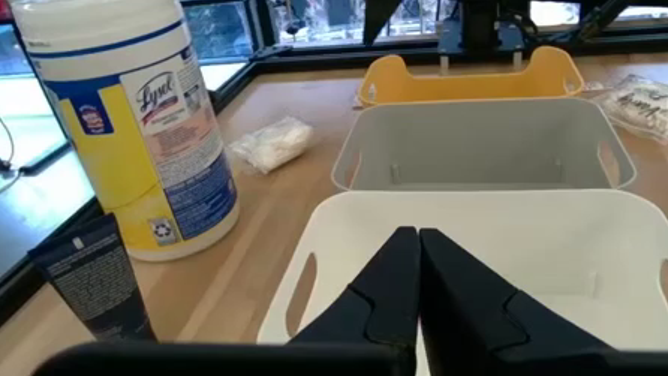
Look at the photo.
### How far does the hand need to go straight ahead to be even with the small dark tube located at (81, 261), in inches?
5.6 inches.

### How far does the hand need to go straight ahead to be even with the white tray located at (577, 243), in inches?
6.2 inches.

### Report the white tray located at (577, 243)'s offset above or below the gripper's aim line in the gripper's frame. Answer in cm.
Down: 8.8 centimeters.

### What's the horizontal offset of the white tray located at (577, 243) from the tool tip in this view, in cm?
Right: 11.3 centimeters.

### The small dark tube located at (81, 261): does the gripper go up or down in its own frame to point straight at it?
Down.

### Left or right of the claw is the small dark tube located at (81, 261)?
Left.

